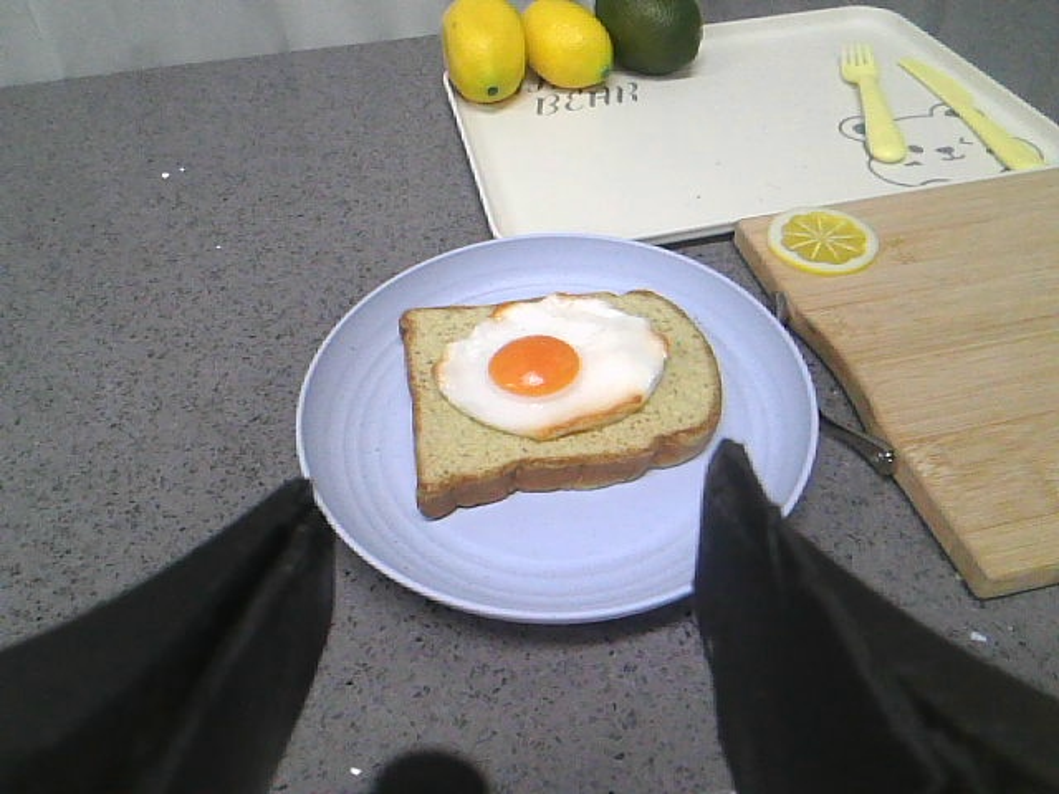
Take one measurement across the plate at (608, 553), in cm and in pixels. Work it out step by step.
Physical size ≈ 21.9 cm
Edge pixels: (297, 429), (816, 429)
Apparent size = 816 - 297 = 519 px
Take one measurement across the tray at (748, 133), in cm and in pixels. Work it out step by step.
Physical size ≈ 38.0 cm
Edge pixels: (475, 178), (984, 73)
Apparent size = √((984 - 475)² + (178 - 73)²) = 520 px
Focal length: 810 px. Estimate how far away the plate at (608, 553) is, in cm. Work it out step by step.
Depth = focal length × physical size / apparent size = 810 × 21.9 / 519 = 34.2 cm
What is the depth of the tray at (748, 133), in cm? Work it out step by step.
Depth = focal length × physical size / apparent size = 810 × 38.0 / 520 = 59.2 cm
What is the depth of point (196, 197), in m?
0.544
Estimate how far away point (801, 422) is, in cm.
34.6
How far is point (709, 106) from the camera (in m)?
0.598
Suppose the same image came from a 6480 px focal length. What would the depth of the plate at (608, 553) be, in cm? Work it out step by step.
Depth = focal length × physical size / apparent size = 6480 × 21.9 / 519 = 273.4 cm
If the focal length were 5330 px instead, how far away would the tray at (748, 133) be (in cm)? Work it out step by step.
Depth = focal length × physical size / apparent size = 5330 × 38.0 / 520 = 389.5 cm
